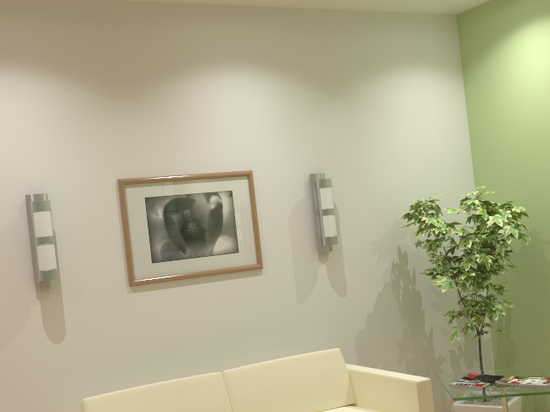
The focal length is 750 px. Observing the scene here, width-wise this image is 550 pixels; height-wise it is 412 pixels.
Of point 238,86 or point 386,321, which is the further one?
point 386,321

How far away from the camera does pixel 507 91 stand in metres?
6.05

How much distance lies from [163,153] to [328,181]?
1245 mm

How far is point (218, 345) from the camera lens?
16.7 ft

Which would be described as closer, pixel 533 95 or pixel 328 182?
pixel 328 182

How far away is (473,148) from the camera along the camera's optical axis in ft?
21.0

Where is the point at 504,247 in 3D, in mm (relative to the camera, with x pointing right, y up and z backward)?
(1639, -299, -5540)

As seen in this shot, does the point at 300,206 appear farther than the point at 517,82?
No

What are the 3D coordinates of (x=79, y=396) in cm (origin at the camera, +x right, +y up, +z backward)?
(-122, -119, -456)

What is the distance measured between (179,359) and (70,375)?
738mm

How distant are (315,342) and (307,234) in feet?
2.58

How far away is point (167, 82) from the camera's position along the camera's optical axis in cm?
505

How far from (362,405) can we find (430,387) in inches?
23.9

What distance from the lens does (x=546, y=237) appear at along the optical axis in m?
5.83

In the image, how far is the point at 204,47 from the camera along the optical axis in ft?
17.1

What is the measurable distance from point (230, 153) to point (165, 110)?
0.56m

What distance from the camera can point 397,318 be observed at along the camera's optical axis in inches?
232

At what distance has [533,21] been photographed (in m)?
5.80

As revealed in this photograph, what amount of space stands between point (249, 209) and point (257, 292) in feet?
1.93

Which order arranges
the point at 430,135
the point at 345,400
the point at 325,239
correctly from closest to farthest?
the point at 345,400 → the point at 325,239 → the point at 430,135

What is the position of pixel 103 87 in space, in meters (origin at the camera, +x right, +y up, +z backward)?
(-1.11, 0.76, -4.82)

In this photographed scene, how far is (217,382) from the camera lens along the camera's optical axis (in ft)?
15.4

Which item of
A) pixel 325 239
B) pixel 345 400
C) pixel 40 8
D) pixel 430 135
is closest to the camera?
pixel 40 8
